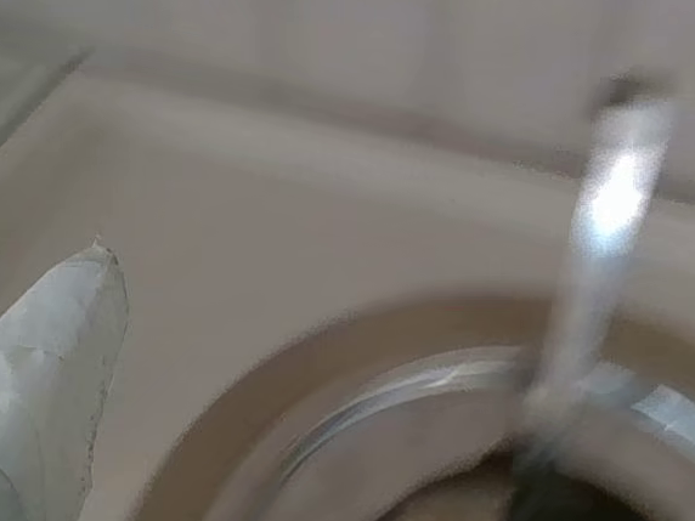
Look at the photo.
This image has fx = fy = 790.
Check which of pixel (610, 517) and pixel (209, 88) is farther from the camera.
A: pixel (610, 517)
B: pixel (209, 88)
B
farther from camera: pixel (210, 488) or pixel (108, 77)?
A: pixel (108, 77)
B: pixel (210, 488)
A
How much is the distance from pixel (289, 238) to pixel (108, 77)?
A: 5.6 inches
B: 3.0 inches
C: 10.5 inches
A
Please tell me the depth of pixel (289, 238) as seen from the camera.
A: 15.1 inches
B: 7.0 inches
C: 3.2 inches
A
